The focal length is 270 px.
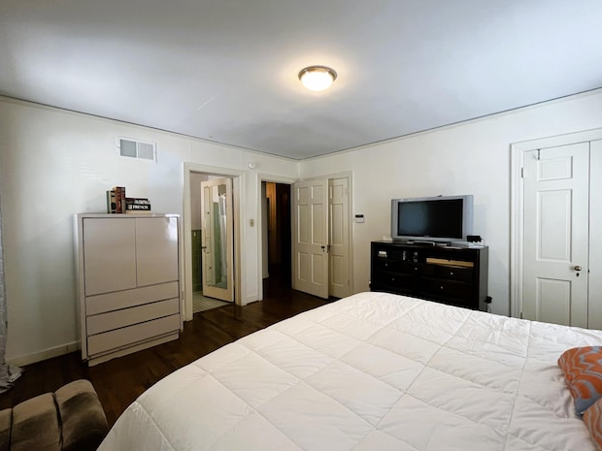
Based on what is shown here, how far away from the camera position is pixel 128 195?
3.10m

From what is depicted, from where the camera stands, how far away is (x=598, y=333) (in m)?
1.45

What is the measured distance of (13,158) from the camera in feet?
8.04

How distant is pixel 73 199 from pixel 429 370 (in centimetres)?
341

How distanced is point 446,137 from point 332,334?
2.94 m

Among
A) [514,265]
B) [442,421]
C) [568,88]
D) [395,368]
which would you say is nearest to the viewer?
[442,421]

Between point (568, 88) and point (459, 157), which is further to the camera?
point (459, 157)

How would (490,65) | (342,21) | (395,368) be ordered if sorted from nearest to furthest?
(395,368) → (342,21) → (490,65)

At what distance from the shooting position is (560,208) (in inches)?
102

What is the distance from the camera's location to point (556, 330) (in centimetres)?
149

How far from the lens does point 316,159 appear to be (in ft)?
15.5

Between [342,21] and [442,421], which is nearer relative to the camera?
[442,421]

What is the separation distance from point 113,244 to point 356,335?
2413 mm

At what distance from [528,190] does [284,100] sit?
8.66ft

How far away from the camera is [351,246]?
4275 millimetres

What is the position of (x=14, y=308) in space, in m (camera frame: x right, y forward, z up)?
(-2.63, 2.46, -0.77)

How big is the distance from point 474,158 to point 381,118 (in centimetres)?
118

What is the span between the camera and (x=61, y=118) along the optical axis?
105 inches

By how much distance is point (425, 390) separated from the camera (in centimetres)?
100

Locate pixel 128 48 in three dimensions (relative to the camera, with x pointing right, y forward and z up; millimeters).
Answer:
(-1114, 1747, 1142)

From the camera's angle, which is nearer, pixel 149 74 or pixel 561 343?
pixel 561 343

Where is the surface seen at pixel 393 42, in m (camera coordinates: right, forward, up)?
(0.59, 1.72, 1.17)

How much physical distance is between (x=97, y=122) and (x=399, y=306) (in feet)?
11.4
